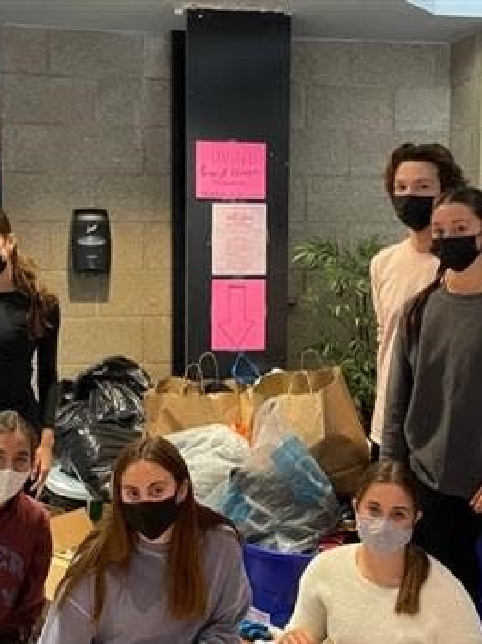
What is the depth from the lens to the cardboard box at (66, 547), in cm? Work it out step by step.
Edge pixels: (89, 517), (45, 596)
Physical size across the line of sight ≈ 27.7 cm
Apparent size = √((89 − 45)² + (596 − 517)²) = 90 px
Focal length ≈ 880 px
Depth = focal length × physical size / apparent size = 880 × 27.7 / 90 = 270.8 cm
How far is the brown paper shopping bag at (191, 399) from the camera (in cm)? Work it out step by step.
Edge pixels: (147, 395), (251, 396)
Physical size across the line of sight ≈ 34.3 cm
Apparent size = √((251 − 147)² + (396 − 395)²) = 104 px
Depth = focal length × physical size / apparent size = 880 × 34.3 / 104 = 290.2 cm
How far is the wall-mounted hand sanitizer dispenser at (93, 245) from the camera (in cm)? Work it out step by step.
Edge pixels: (91, 207), (90, 274)
Physical size across the line of sight ≈ 27.5 cm
Apparent size = √((91 − 90)² + (274 − 207)²) = 67 px
Depth = focal length × physical size / apparent size = 880 × 27.5 / 67 = 361.2 cm
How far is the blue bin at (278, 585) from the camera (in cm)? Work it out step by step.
Edge pixels: (278, 551), (278, 626)
Physical size across the line of sight ≈ 20.5 cm
Apparent size = 626 − 551 = 75 px
Depth = focal length × physical size / apparent size = 880 × 20.5 / 75 = 240.5 cm
